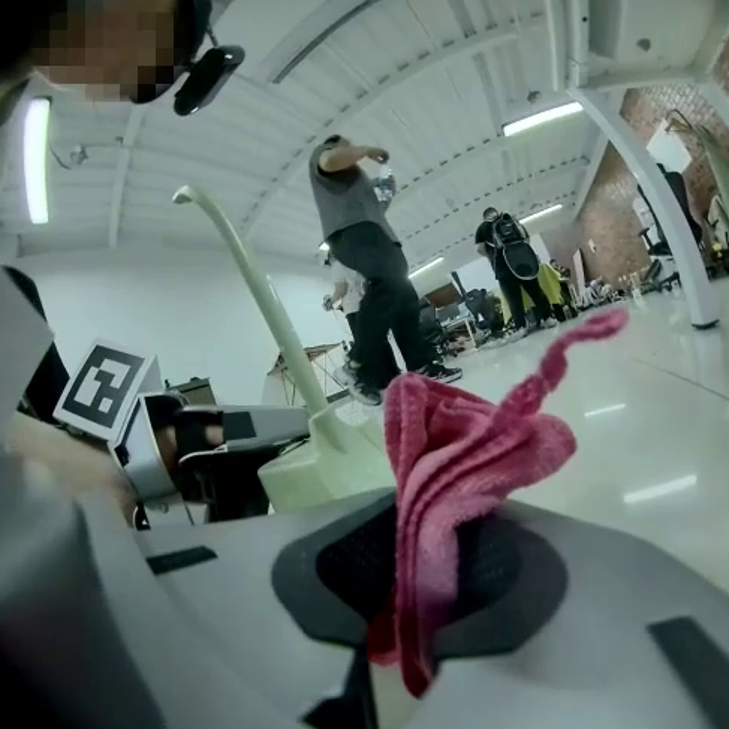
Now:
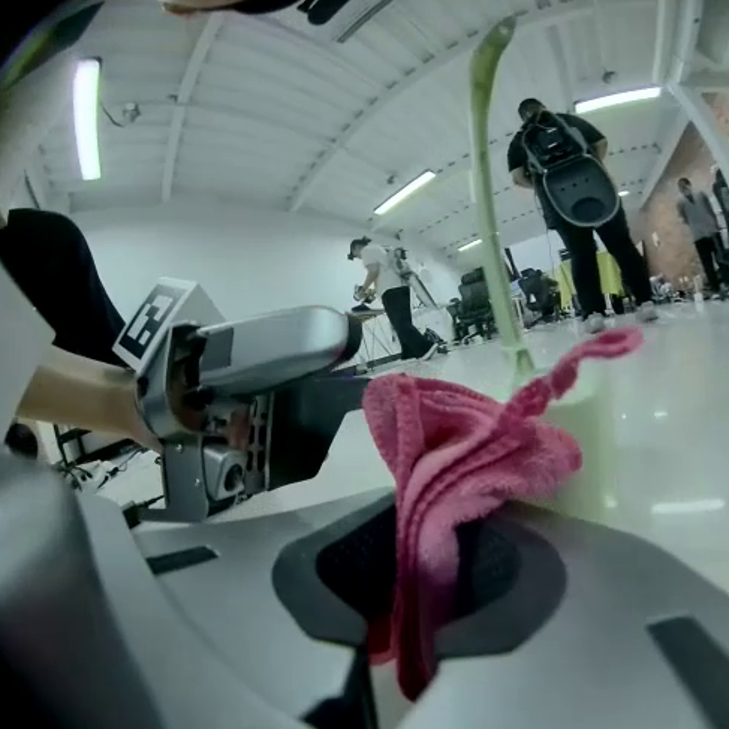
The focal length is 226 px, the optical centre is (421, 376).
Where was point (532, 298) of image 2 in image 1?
[479, 317]
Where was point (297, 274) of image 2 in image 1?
[246, 316]
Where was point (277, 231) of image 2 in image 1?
[224, 273]
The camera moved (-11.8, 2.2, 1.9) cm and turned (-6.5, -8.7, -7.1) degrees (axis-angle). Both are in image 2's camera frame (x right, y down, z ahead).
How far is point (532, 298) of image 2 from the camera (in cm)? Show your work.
Match in image 1: (479, 317)
Lens distortion: too large to triangulate
Depth ≈ 416.1 cm
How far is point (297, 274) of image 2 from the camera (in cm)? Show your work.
Match in image 1: (246, 316)
Lens distortion: too large to triangulate
Depth ≈ 288.6 cm
